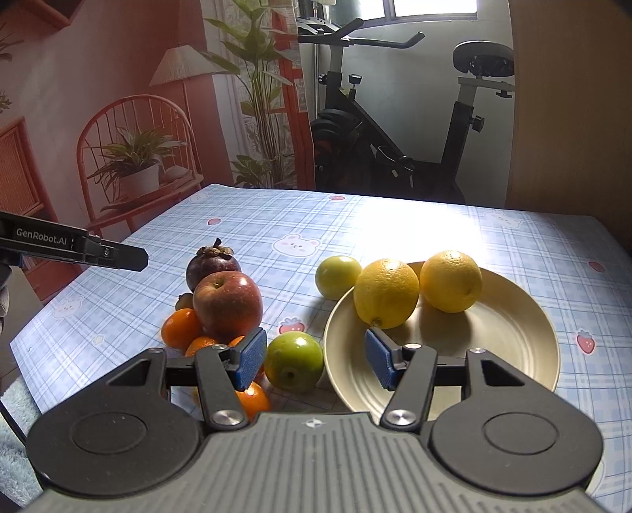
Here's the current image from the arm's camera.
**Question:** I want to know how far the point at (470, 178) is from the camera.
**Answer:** Close to 109.4 centimeters.

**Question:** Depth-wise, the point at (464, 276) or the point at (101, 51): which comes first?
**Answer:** The closer one is the point at (464, 276).

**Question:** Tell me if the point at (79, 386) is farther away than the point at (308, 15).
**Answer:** no

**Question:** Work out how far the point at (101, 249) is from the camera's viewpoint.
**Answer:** It's 15.9 centimeters away.

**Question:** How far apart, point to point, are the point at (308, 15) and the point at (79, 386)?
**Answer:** That's roughly 188.3 centimeters.

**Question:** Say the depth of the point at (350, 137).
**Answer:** I'd estimate 112.4 centimeters.

